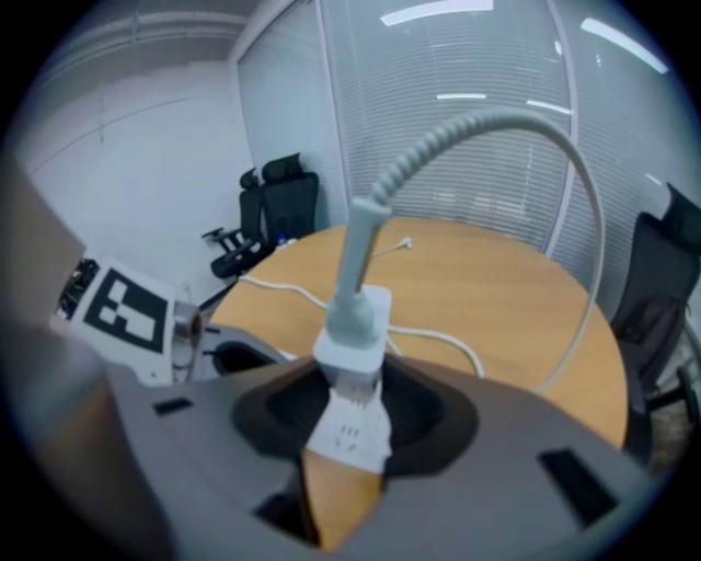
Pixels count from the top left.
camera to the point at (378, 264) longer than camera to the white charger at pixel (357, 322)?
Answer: Yes
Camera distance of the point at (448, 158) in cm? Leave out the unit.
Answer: 54.7
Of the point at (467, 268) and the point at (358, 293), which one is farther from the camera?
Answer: point at (467, 268)
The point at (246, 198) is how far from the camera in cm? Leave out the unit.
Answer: 131.6
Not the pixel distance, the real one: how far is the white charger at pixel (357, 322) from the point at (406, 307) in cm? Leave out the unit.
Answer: 23.6
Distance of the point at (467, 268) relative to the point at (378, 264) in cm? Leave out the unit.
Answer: 22.7
